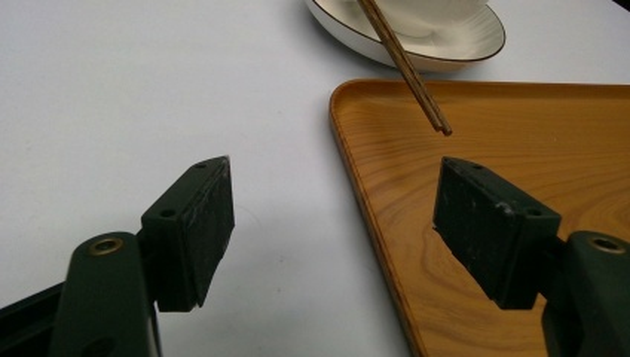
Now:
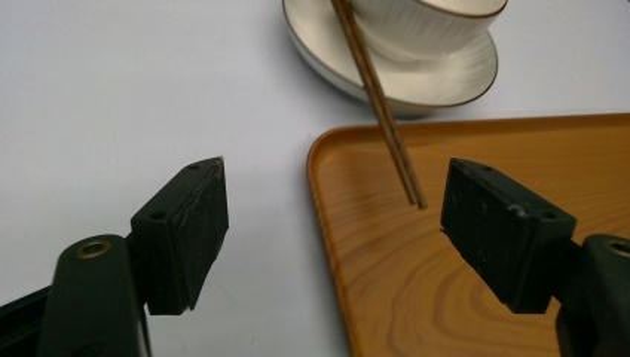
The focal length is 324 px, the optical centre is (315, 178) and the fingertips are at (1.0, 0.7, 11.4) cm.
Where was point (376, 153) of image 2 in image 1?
[395, 106]
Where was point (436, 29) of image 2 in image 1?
out of view
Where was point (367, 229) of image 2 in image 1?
[391, 167]
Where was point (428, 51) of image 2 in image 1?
[438, 19]
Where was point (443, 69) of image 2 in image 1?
[453, 37]
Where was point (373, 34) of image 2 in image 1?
[388, 8]
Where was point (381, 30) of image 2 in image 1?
[395, 2]
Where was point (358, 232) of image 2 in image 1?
[383, 169]
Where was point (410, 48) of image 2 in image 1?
[423, 16]
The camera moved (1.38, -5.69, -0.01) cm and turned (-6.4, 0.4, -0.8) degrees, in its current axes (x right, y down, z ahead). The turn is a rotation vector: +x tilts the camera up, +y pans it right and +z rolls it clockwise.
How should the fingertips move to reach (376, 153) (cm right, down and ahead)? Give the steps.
In image 1: (395, 106)
Lens distortion: small
Without the rotation = (395, 106) rotated by (6.4, -0.4, 0.8) degrees = (396, 68)
Shift in y = 68 − 153 = -85 px
Pixels from centre = 68 − 178 = -110 px
Depth = (focal length × move down − pixels from centre × move ahead) ÷ shift = (324 × (-5.69) − (-110) × (-0.01)) ÷ (-85) = (-1843.56 − 1.1) ÷ (-85) = -1844.66 ÷ (-85) = 21.7 cm
Right of the camera = (x − centre x) × depth ÷ focal length = (376 − 315) × 21.7 ÷ 324 = 4.1 cm
Down from the camera = (y − centre y) × depth ÷ focal length = (153 − 178) × 21.7 ÷ 324 = -1.7 cm
From the fingertips = (right, down, depth) − fingertips = (4.1, -1.7, 21.7) − (1.0, 0.7, 11.4) = (3.1, -2.4, 10.3) cm
Between the fingers? no
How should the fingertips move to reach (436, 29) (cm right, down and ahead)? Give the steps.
In image 1: out of view, so can't triangulate
Depth by eye ≈ 20.6 cm
Right of the camera ≈ 7.8 cm
Down from the camera ≈ -9.6 cm
From the fingertips = (right, down, depth) − fingertips = (7.8, -9.6, 20.6) − (1.0, 0.7, 11.4) = (6.8, -10.3, 9.2) cm
Between the fingers? no
